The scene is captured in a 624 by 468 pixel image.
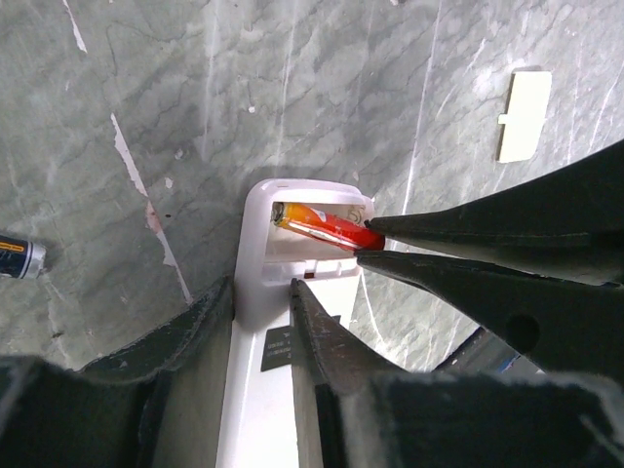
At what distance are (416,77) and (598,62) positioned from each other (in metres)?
0.191

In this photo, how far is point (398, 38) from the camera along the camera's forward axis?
0.170 meters

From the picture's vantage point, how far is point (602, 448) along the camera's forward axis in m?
0.032

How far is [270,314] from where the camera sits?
0.149 meters

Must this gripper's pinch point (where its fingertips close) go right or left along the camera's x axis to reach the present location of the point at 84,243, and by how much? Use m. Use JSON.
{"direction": "left", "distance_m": 0.046}

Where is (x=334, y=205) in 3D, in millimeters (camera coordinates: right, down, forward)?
(8, -11, 163)

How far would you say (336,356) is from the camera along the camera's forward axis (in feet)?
0.264

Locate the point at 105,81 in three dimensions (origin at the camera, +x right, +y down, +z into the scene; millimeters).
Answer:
(-54, -40, 106)

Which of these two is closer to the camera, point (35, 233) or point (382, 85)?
point (35, 233)

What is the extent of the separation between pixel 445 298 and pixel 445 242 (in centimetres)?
1.7

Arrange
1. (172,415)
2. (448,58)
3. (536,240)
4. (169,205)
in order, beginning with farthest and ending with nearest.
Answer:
(448,58) → (169,205) → (536,240) → (172,415)

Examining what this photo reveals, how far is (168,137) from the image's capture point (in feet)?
0.399

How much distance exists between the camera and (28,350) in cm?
11.3

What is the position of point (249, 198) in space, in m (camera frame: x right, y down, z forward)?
(-0.022, -0.012, 0.144)

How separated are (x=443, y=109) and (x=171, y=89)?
0.438 ft

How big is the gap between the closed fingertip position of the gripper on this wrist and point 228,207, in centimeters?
3.0

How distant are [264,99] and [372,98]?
0.052 meters

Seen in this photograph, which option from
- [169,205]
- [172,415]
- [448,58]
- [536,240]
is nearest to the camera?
[172,415]

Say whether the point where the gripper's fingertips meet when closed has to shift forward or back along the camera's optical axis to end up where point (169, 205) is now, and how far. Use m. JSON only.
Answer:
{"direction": "back", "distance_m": 0.020}

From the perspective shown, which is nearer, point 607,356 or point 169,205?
point 607,356

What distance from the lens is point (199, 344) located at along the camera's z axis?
85 millimetres

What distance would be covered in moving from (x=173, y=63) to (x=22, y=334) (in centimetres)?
8.8

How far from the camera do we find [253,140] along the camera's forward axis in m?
0.141

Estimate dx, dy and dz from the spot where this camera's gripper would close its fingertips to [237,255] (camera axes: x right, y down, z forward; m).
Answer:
(-0.009, -0.010, 0.003)

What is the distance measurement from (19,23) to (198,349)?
0.277ft

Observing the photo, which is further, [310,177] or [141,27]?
[310,177]

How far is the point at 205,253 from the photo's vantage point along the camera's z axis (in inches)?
5.60
